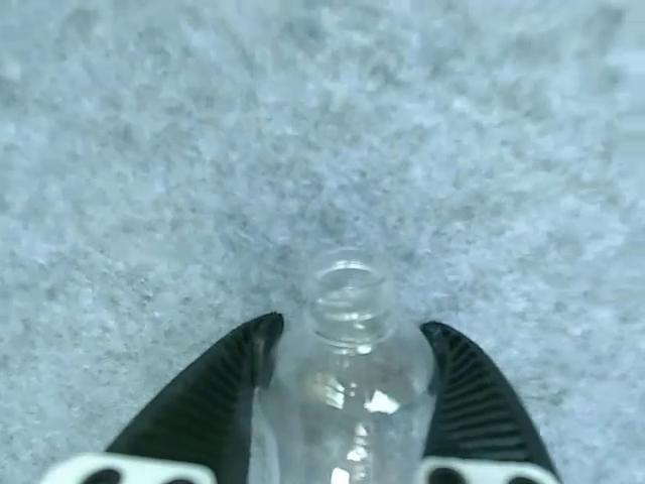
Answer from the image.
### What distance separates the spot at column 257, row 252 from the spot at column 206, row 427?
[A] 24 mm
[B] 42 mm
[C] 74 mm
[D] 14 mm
B

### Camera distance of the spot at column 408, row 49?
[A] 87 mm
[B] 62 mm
A

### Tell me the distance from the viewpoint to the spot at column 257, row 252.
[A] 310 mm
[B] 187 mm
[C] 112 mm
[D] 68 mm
C

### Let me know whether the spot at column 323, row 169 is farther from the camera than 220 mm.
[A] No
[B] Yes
A

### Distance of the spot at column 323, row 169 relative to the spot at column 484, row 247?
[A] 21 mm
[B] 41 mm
B

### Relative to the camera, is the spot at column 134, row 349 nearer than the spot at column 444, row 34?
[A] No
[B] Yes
A

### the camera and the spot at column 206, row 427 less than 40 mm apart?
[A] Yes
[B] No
B

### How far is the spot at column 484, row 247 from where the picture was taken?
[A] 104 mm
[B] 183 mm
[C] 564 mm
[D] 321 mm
A

